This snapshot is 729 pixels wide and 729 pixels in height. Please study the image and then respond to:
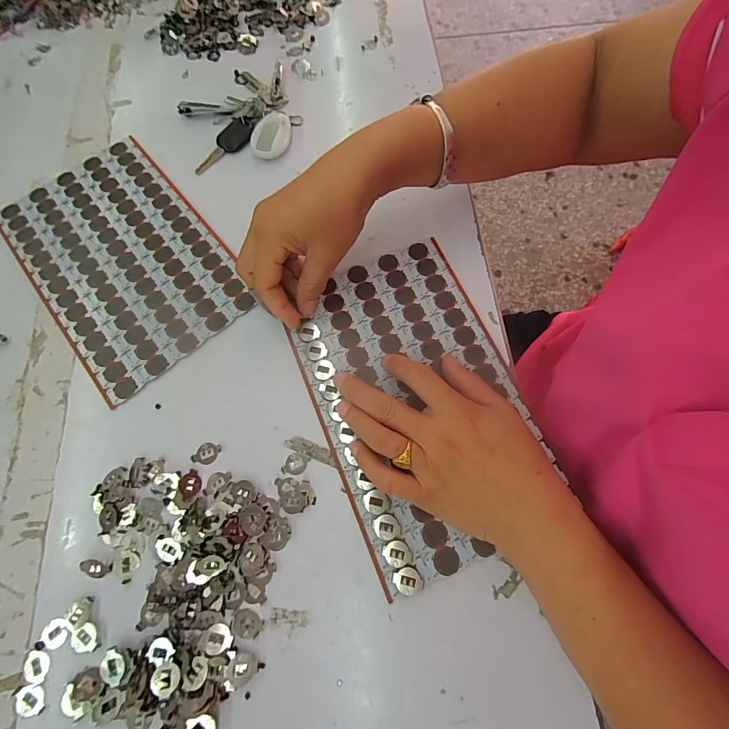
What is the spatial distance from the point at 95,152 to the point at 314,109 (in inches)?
9.34

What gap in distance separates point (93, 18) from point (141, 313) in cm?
43.6

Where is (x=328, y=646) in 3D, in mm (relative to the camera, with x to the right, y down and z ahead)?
(-24, 187, 260)

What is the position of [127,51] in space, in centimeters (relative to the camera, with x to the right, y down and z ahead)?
(-28.5, -37.6, 43.6)

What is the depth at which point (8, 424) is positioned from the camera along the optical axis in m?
0.306

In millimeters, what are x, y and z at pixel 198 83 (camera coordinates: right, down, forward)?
(-188, -319, 414)

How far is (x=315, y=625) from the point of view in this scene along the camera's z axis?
26.4 cm

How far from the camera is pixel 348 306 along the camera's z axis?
33.0cm

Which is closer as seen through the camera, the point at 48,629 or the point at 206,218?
the point at 48,629

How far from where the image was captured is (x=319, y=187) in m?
0.253

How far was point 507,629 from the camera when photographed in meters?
0.263

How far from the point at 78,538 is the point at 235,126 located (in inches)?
15.63

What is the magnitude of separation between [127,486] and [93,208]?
0.895 feet

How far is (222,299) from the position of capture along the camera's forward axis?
1.094ft

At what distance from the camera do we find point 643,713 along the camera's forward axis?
0.210 m

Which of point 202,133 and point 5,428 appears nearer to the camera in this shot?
point 5,428

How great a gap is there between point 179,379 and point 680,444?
0.333m

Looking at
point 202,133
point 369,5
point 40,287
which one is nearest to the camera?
point 40,287

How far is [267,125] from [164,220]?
0.141 meters

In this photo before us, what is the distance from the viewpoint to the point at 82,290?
1.111 ft

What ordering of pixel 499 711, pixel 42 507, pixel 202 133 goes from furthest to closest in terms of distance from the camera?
pixel 202 133 > pixel 42 507 > pixel 499 711

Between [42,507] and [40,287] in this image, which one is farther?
[40,287]

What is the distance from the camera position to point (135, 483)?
29.0 centimetres
